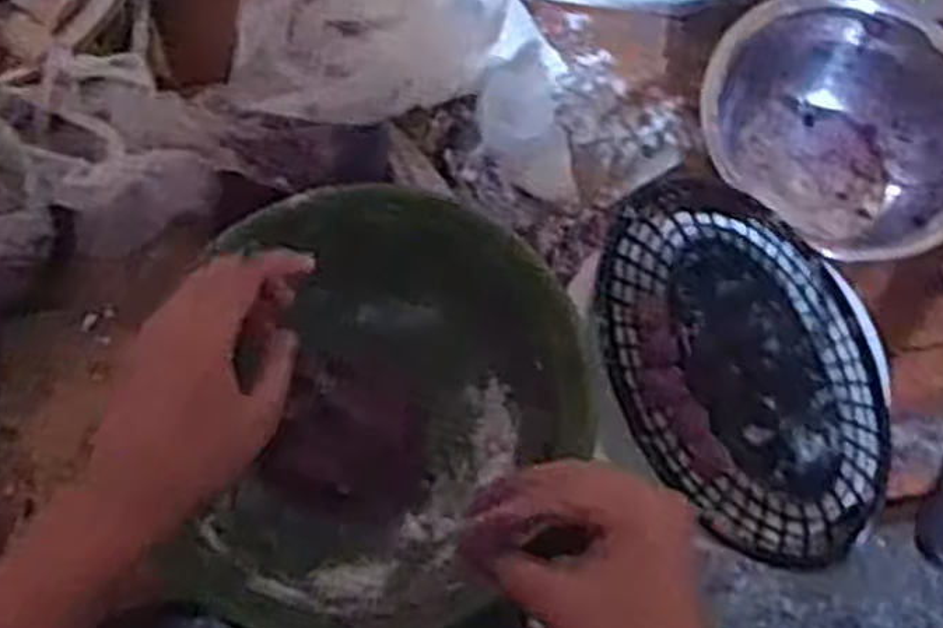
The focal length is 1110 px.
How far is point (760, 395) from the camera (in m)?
0.601
